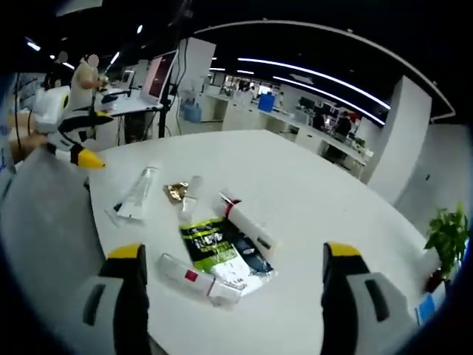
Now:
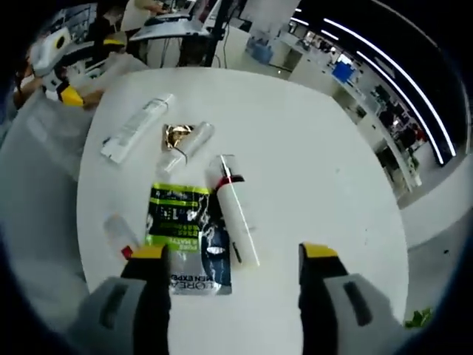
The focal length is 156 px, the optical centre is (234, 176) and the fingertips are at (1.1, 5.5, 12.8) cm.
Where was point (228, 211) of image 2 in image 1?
[242, 224]
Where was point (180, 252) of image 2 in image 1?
[227, 262]
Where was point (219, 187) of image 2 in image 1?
[228, 213]
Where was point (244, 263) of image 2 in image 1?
[272, 247]
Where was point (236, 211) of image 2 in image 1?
[248, 219]
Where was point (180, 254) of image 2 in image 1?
[228, 263]
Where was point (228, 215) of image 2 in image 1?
[243, 227]
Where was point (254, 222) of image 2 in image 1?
[262, 221]
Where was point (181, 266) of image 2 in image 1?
[233, 271]
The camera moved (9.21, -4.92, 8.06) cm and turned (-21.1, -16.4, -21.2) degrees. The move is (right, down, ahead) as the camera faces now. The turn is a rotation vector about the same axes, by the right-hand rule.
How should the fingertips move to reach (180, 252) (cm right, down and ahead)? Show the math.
Same point in image 1: (227, 262)
Lens distortion: large, but it has little effect on this depth
Corrected for the turn = (227, 262) rotated by (21.1, 16.4, 21.2) degrees = (252, 199)
Parallax in x = 252 - 180 = 72 px
Pixels from centre = 252 - 234 = 18 px
Depth = (focal length × move right - pixels from centre × move ahead) / parallax = (156 × 9.21 - 18 × 8.06) / 72 = (1436.76 - 145.08) / 72 = 1291.68 / 72 = 17.9 cm
Right of the camera ≈ -7.1 cm
Down from the camera ≈ 10.1 cm
From the fingertips = (right, down, depth) - fingertips = (-7.1, 10.1, 17.9) - (1.1, 5.5, 12.8) = (-8.2, 4.6, 5.1) cm
Is that point where the fingertips would close? no
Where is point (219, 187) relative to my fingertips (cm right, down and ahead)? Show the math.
Same point in image 1: (228, 213)
Lens distortion: small
Corrected for the turn = (228, 213) rotated by (21.1, 16.4, 21.2) degrees = (270, 160)
Parallax in x = 270 - 219 = 51 px
Pixels from centre = 270 - 234 = 36 px
Depth = (focal length × move right - pixels from centre × move ahead) / parallax = (156 × 9.21 - 36 × 8.06) / 51 = (1436.76 - 290.16) / 51 = 1146.6 / 51 = 22.5 cm
Right of the camera = (x - centre x) × depth / focal length = (219 - 234) × 22.5 / 156 = -2.2 cm
Down from the camera = (y - centre y) × depth / focal length = (187 - 176) × 22.5 / 156 = 1.6 cm
From the fingertips = (right, down, depth) - fingertips = (-2.2, 1.6, 22.5) - (1.1, 5.5, 12.8) = (-3.3, -3.9, 9.7) cm
Is that point where the fingertips would close? no
